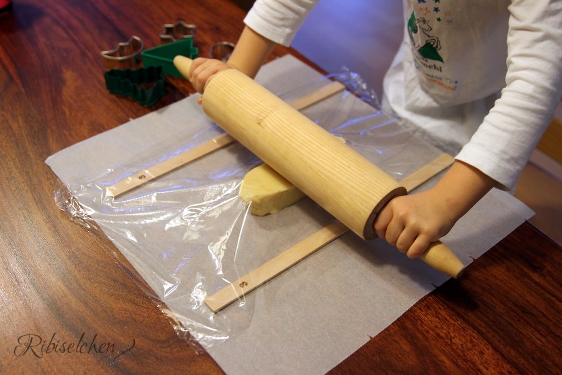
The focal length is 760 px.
The wooden dough guide stick seen at (330,234) measures 0.6 in across.
The actual distance between the wooden dough guide stick seen at (330,234) and the wooden rolling pin seen at (304,152) is close to 4.2 in.
The distance from the green plastic cookie cutter seen at (137,84) to the pale yellow dough seen at (269,190) is 11.6 in.
Edge to edge, the wooden rolling pin spans 2.8 in.
Taking its longest dimension, the green plastic cookie cutter seen at (137,84) measures about 3.4 in.
